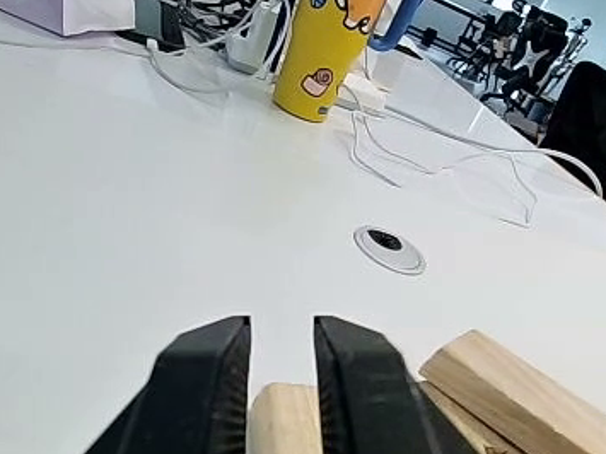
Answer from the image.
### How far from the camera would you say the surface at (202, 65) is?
62.9 cm.

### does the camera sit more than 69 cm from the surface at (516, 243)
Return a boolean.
false

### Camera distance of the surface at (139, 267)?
It's about 26.2 cm away.

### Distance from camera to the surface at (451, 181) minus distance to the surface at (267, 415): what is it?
43.7 cm.

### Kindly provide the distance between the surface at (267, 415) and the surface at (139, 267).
Around 11.6 cm, point to point.

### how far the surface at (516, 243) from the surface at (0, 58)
My estimate is 48.3 cm.

